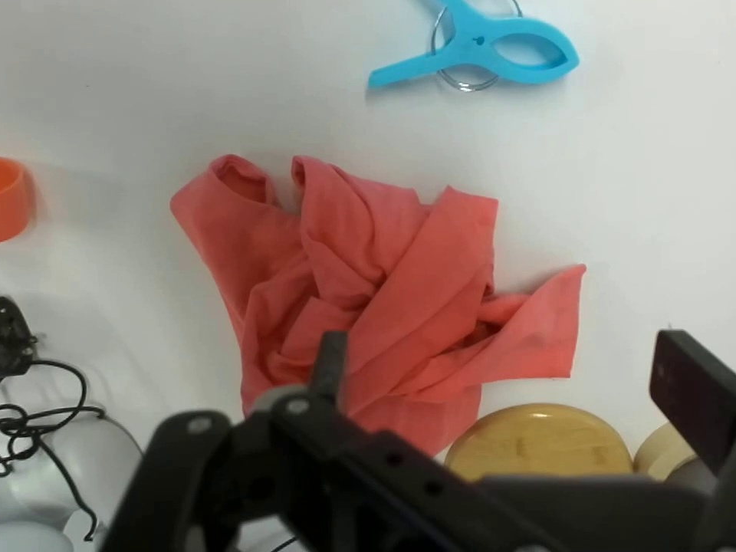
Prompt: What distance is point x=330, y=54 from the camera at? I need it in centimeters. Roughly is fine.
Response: It's about 36 centimeters away.

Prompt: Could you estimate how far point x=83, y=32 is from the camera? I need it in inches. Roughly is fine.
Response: Maybe 14 inches.

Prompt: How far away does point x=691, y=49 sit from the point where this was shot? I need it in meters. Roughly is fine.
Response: It's 0.34 meters away.

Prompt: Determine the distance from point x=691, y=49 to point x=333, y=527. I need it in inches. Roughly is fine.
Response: They're about 14 inches apart.

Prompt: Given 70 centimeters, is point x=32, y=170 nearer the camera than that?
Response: yes

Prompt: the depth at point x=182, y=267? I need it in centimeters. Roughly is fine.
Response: It's 44 centimeters away.

